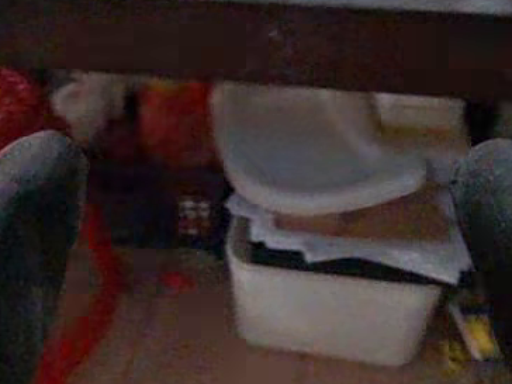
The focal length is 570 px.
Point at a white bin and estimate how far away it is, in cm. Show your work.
Location: (374, 322)
Edge pixels: (232, 275), (421, 341)
Apparent size = sqrt((421 - 232)^2 + (341 - 275)^2) = 200 px
True size ≈ 29.3 cm
Distance = focal length * true size / apparent size = 570 * 29.3 / 200 = 83.5 cm
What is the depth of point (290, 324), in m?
0.863
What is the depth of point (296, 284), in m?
0.806
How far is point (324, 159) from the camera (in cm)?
84.8
